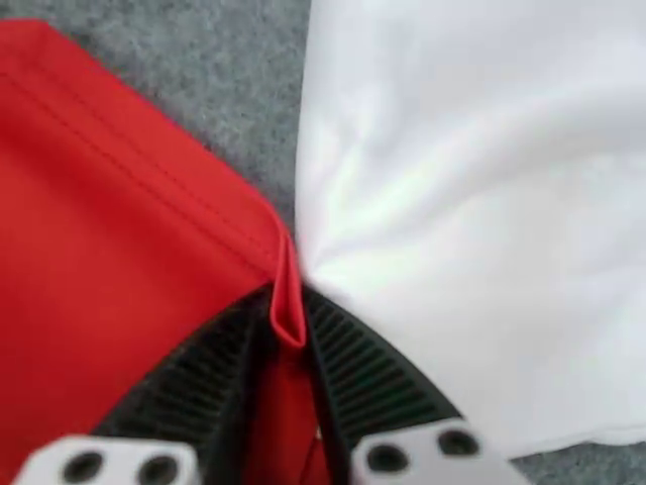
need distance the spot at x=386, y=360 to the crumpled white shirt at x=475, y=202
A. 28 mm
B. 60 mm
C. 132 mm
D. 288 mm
B
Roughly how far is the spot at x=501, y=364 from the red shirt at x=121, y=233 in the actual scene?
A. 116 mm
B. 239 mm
A
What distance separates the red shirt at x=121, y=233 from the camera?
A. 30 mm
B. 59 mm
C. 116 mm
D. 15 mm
C
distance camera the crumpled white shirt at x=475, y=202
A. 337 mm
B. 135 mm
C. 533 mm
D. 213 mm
B
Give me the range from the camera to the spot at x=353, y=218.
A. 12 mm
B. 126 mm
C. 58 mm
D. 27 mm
B
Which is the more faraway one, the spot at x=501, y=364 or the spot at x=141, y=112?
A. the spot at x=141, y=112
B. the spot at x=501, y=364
B
